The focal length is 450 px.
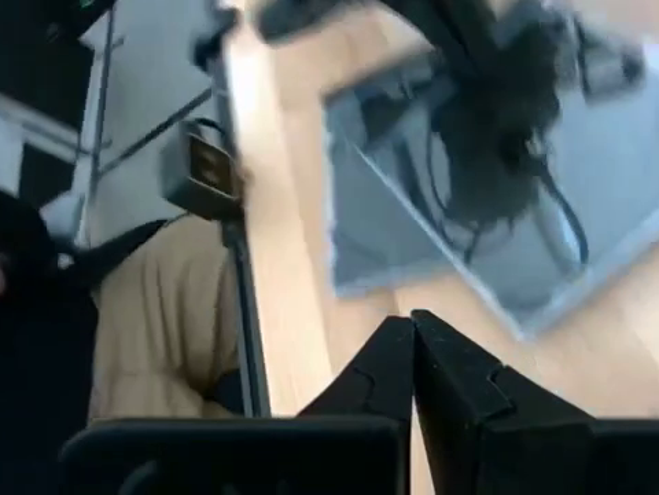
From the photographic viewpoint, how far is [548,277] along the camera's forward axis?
19.5cm

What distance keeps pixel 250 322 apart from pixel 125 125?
2455mm

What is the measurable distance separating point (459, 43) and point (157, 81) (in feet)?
8.119

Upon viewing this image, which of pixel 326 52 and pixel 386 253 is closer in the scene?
pixel 386 253

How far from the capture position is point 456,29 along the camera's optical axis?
222 millimetres

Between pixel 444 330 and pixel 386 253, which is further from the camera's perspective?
pixel 386 253

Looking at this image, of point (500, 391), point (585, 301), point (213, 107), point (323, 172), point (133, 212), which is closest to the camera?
point (500, 391)

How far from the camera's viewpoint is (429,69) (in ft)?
0.913

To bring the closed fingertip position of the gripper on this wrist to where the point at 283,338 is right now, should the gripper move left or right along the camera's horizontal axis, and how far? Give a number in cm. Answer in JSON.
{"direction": "left", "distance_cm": 4.9}

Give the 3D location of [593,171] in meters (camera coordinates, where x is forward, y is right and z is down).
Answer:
(0.198, 0.124, -0.036)

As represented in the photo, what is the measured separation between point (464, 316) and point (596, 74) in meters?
0.139

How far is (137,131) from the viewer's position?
7.615 ft

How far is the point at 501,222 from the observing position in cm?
21.7

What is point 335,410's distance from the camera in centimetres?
6.0

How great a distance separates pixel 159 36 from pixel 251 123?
102.50 inches

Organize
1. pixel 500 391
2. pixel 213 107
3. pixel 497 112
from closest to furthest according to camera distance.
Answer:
pixel 500 391
pixel 497 112
pixel 213 107

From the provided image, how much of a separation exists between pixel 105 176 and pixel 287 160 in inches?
92.97

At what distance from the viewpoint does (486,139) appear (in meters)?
0.238

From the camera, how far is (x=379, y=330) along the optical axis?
92 millimetres

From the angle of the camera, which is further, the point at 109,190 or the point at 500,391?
the point at 109,190

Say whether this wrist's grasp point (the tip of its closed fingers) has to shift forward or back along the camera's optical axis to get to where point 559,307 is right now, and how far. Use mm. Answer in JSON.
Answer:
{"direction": "forward", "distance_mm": 80}

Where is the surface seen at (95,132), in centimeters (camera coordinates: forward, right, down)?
(262.0, -129.8, -64.0)

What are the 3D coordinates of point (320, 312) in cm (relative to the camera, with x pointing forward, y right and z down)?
(26.9, -0.5, 3.9)

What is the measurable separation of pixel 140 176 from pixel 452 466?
90.47 inches

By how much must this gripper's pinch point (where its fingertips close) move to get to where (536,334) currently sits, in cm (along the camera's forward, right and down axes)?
(8.3, 7.1, 2.0)

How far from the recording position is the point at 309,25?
254 millimetres

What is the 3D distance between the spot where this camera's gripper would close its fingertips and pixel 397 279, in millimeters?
137
